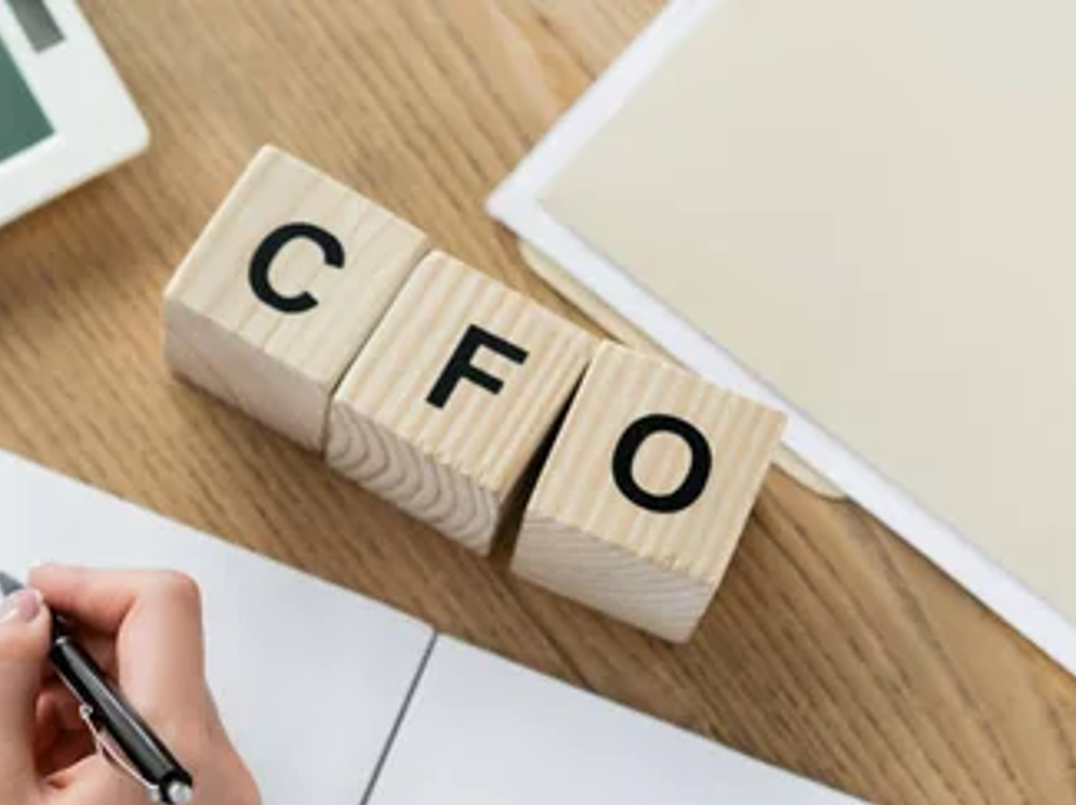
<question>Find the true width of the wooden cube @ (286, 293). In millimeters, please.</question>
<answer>about 50mm</answer>
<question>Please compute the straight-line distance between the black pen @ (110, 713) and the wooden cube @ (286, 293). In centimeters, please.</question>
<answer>about 11.6cm</answer>
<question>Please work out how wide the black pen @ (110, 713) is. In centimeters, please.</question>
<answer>about 1.2cm</answer>
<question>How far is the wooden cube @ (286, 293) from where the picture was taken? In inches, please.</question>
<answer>about 27.2in</answer>
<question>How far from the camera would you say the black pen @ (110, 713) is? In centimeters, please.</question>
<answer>about 67.4cm</answer>
